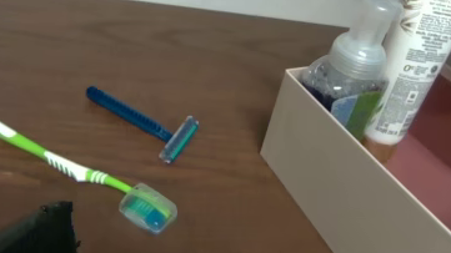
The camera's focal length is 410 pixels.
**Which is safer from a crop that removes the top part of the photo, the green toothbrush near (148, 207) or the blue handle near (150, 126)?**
the green toothbrush

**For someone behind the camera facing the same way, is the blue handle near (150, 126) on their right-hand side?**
no

